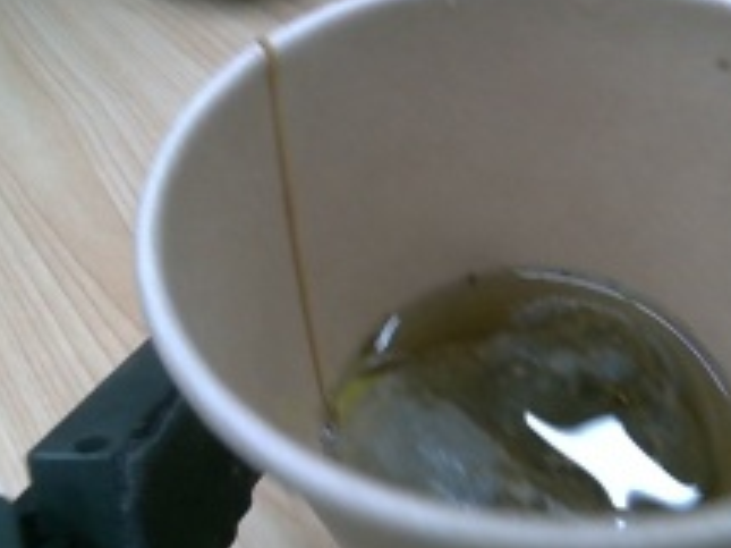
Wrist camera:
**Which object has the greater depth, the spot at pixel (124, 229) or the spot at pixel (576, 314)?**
I'd go with the spot at pixel (124, 229).

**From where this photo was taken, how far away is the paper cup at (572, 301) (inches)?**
Depth: 4.0 in.

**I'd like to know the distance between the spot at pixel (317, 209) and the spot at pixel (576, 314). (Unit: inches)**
About 1.5 in apart.

